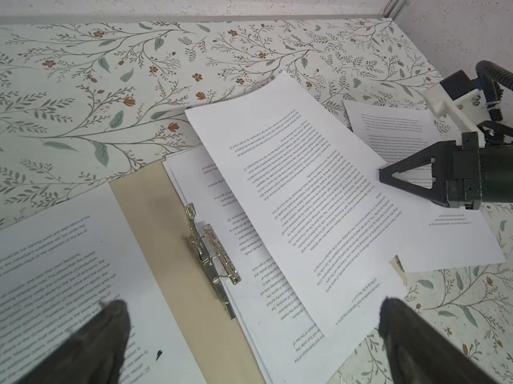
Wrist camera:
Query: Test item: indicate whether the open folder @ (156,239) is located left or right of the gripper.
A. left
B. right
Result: A
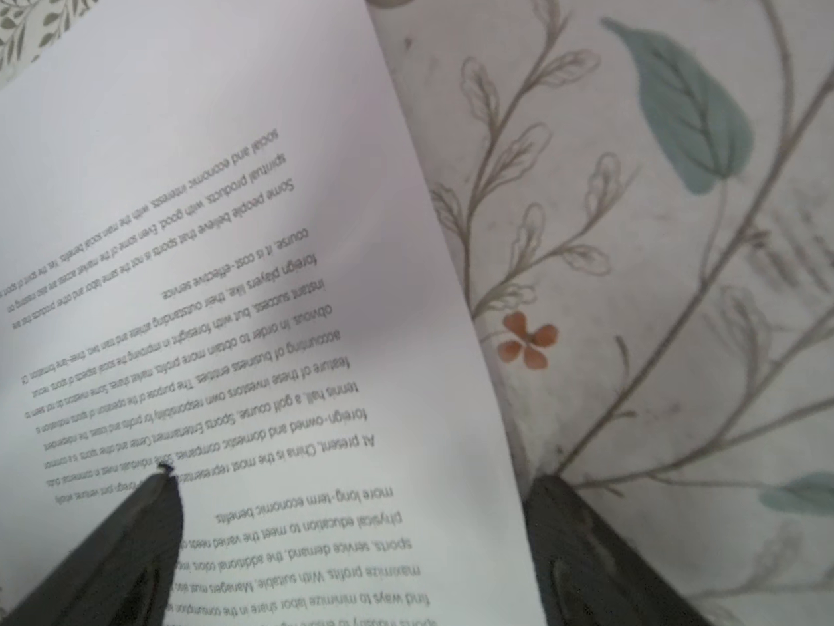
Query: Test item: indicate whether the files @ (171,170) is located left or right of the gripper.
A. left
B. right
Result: A
